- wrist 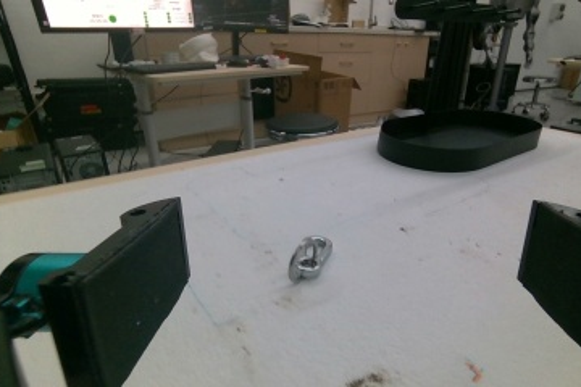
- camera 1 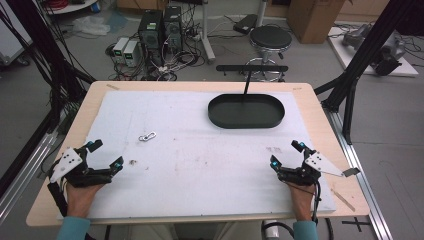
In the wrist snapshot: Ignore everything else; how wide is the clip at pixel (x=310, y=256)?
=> 2.2 cm
